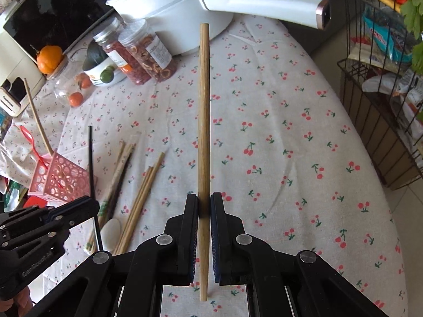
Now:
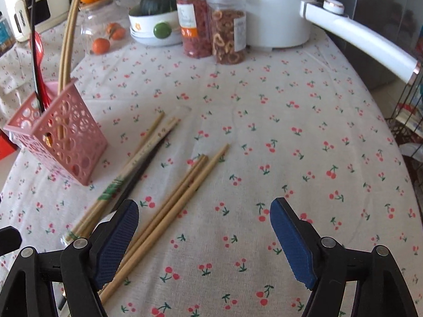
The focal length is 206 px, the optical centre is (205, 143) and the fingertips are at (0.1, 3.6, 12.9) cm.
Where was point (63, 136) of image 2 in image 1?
[63, 185]
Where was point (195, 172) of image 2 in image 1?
[145, 182]
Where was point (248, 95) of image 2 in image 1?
[178, 104]
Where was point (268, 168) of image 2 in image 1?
[194, 162]
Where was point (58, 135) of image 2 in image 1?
[60, 186]
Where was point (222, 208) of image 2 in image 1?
[166, 201]
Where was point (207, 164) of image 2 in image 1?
[151, 173]
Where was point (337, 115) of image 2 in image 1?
[257, 90]
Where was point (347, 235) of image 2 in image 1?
[267, 205]
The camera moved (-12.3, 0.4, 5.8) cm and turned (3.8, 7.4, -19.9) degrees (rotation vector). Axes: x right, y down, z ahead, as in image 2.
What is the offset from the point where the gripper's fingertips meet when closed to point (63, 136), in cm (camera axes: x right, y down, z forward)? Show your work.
Match in image 1: (63, 185)
Lens distortion: too large to triangulate
Estimated depth ≈ 16.7 cm
Right of the camera ≈ -14.0 cm
Down from the camera ≈ -0.7 cm
Offset = (right, down, depth) - fingertips = (-14.0, -0.7, 16.7) - (0.1, 3.6, 12.9) = (-14.1, -4.3, 3.8) cm
Is that point where the fingertips would close? no
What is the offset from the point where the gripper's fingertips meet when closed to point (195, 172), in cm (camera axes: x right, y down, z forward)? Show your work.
Match in image 1: (145, 182)
Lens distortion: small
Corrected for the turn = (145, 182) rotated by (-3.8, -7.4, 19.9) degrees = (101, 169)
Disparity in x = 101 - 195 = -94 px
Pixels from centre = 101 - 205 = -104 px
Depth = (focal length × move right - pixels from centre × move ahead) / disparity = (206 × (-12.3) - (-104) × 5.8) / (-94) = (-2533.8 - (-603.2)) / (-94) = -1930.6 / (-94) = 20.5 cm
Right of the camera = (x - centre x) × depth / focal length = (195 - 205) × 20.5 / 206 = -1.0 cm
Down from the camera = (y - centre y) × depth / focal length = (172 - 143) × 20.5 / 206 = 2.9 cm
Offset = (right, down, depth) - fingertips = (-1.0, 2.9, 20.5) - (0.1, 3.6, 12.9) = (-1.1, -0.7, 7.6) cm
Is that point where the fingertips would close? no
